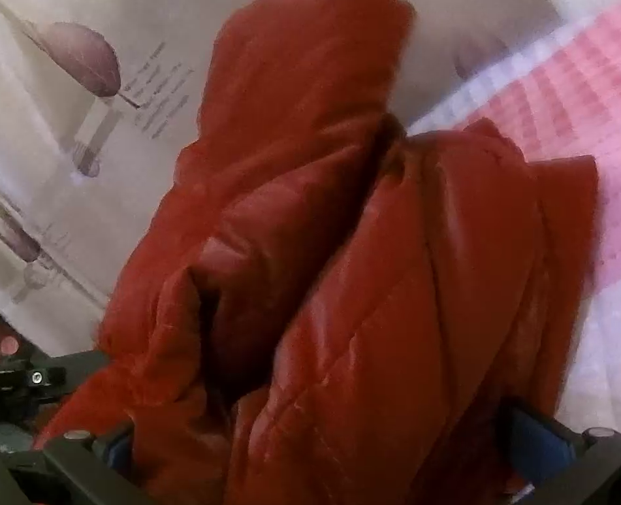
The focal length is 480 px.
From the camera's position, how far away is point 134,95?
577mm

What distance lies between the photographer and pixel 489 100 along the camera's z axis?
0.422 m

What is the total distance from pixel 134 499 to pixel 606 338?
0.153 metres

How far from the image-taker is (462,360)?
12.0cm

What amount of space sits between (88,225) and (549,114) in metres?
0.815

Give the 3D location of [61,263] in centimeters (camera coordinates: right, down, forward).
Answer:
(-51.5, 1.5, 92.4)

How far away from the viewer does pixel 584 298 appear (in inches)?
6.22

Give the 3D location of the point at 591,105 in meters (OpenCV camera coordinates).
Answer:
(0.183, -0.101, 0.275)

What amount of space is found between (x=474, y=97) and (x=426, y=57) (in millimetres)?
63

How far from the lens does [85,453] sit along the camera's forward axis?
0.263 ft

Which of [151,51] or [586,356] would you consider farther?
[151,51]

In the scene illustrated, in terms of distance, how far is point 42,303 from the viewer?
1.173 metres

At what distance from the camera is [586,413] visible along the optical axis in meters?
0.133

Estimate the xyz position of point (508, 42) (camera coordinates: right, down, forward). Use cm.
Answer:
(18.5, -20.5, 41.3)

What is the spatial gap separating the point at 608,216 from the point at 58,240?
94.2 centimetres

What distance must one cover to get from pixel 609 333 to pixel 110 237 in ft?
2.912

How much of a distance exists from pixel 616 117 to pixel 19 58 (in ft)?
2.716

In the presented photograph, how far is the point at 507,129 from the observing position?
0.353 meters

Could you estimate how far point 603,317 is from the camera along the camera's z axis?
0.153 m
